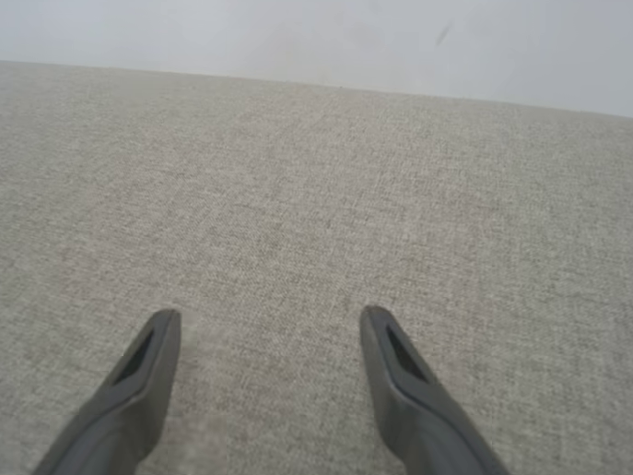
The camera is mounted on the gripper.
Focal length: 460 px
> Tell me the distance from the viewpoint to the pale wall at (286, 7).
Options: 45.6cm | 74.5cm
45.6cm
> Check if the point at (298, 0) is closer to camera than the point at (67, 200).
Options: Yes | No
No
> Report the depth value at the point at (472, 3).
Options: 20.2cm | 40.6cm | 81.6cm
40.6cm
> How far back from the lens is the point at (591, 31)?
Options: 38.7cm | 22.2cm
38.7cm
> Range to the point at (91, 150)?
Options: 20.3cm | 13.8cm | 9.3cm
20.3cm
> Camera distance of the point at (37, 205)?
Options: 30.5cm | 16.6cm
16.6cm
> How far off is the point at (67, 291) from whoever took this picture?
Options: 12.9cm | 22.3cm
12.9cm
